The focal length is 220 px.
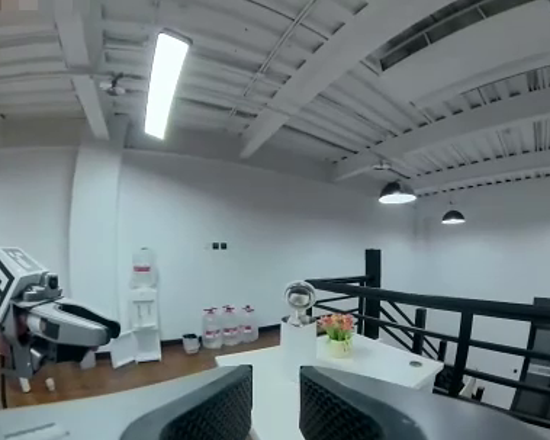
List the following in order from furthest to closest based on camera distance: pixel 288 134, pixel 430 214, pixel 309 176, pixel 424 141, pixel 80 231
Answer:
pixel 430 214, pixel 309 176, pixel 288 134, pixel 424 141, pixel 80 231

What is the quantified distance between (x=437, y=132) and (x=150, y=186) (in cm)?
375.7

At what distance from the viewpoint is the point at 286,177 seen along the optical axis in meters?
3.740

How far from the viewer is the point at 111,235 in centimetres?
224.0

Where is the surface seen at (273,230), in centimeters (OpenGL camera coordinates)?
(-2.3, -15.7, -348.5)

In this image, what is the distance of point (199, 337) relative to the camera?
2.669 meters

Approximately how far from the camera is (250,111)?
272.4 centimetres

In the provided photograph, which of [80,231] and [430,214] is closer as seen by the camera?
[80,231]

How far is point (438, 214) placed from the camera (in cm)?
473.8

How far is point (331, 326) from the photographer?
34.08 inches

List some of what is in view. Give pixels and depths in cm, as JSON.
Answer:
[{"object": "teapot", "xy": [298, 317], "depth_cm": 78.6}]

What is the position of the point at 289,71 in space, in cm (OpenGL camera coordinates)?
(14.2, 147.9, -204.9)

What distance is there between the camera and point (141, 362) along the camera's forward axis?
1.949m

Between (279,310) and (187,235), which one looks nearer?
(187,235)

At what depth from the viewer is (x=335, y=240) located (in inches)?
161.04

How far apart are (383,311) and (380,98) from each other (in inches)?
105.89

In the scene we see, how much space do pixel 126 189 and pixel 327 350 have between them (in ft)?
9.576

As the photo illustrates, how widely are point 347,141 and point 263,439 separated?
3701 mm
